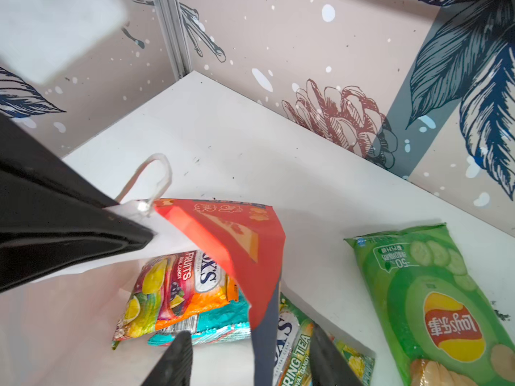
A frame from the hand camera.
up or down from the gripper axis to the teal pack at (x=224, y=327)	down
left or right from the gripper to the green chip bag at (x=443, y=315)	right
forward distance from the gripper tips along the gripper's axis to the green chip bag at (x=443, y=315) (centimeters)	15.1
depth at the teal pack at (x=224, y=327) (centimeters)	29.1
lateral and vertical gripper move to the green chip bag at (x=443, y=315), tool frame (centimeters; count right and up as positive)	[24.6, -17.2]
